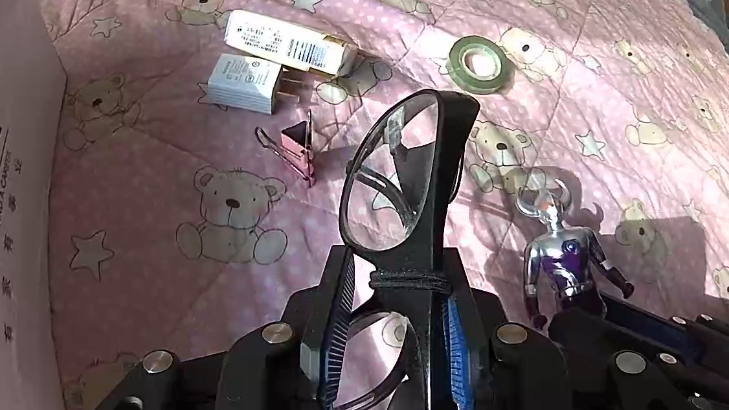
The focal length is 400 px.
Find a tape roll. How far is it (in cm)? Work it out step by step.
Position in the image: (479, 64)
Opposite edges: (459, 38), (497, 92)
Span in the image = √((497 - 459)² + (92 - 38)²) = 66 px
Physical span ≈ 5.1 cm
Distance from the camera = focal length · physical span / span in the image = 400 · 5.1 / 66 = 30.9 cm
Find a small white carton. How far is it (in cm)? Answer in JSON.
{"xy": [290, 43], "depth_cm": 21.9}
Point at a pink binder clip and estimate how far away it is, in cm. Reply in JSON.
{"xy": [294, 143], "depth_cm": 20.0}
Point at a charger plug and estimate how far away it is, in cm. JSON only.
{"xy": [242, 81], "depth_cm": 22.5}
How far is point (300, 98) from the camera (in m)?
0.250
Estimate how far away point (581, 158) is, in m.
0.282
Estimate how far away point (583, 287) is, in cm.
14.2
